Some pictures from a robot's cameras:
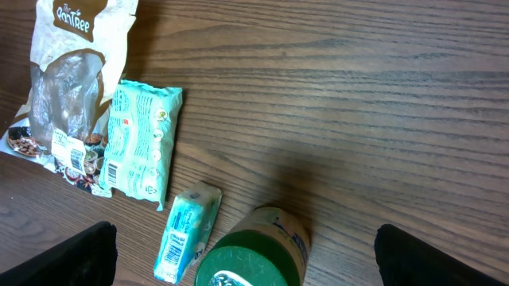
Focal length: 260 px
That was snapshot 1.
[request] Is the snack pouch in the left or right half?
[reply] left
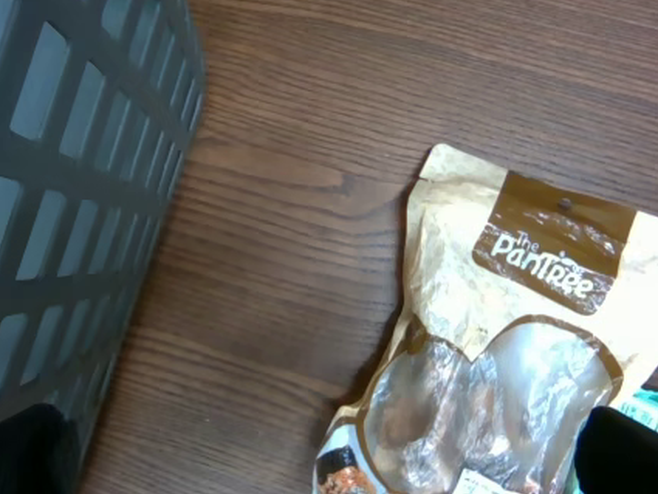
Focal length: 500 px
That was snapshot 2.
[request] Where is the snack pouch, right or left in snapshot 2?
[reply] right
